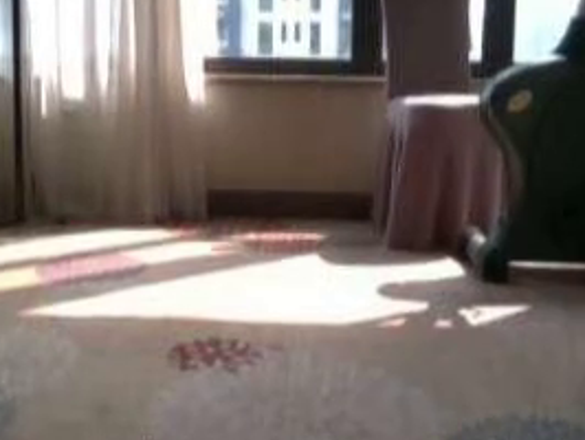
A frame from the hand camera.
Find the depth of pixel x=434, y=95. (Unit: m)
It's roughly 2.93 meters from the lens.

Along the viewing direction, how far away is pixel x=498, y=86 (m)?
Approximately 2.35 meters.

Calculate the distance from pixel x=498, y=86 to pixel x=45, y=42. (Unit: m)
Estimated: 1.93 meters.

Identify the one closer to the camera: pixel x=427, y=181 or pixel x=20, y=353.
That would be pixel x=20, y=353.

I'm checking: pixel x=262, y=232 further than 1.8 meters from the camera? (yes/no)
yes

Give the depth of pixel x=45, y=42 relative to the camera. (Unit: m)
Approximately 3.11 meters.

